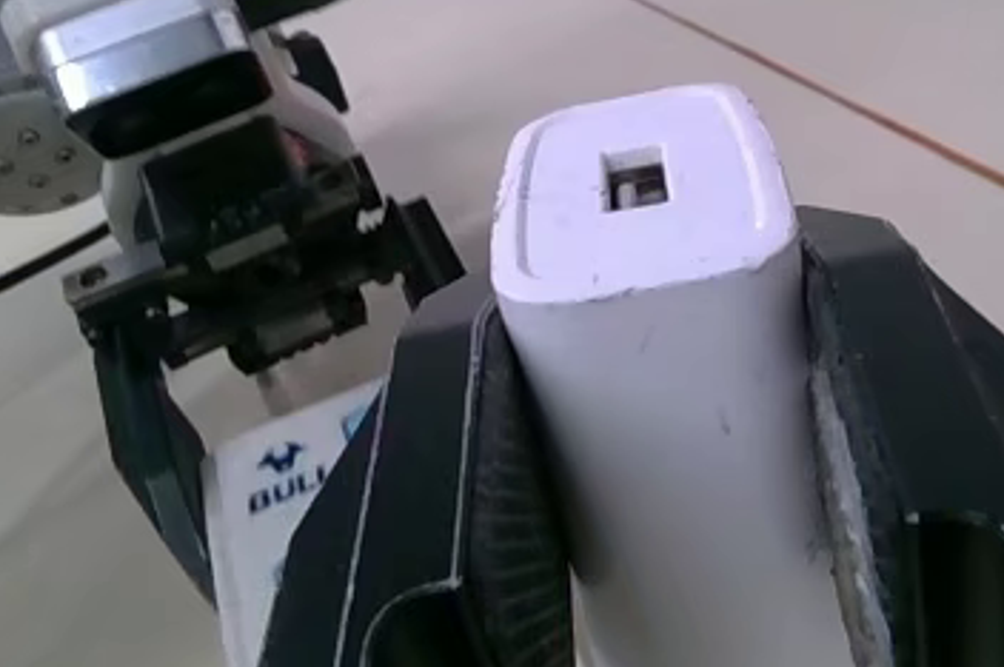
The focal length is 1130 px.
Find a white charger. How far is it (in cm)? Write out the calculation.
Location: (648, 260)
Edges: (551, 437), (807, 400)
Apparent size = sqrt((807 - 551)^2 + (437 - 400)^2) = 259 px
Real size ≈ 1.9 cm
Depth = focal length * real size / apparent size = 1130 * 1.9 / 259 = 8.3 cm
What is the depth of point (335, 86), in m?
0.33
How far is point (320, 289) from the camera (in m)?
0.29
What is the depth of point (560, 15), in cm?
49.2
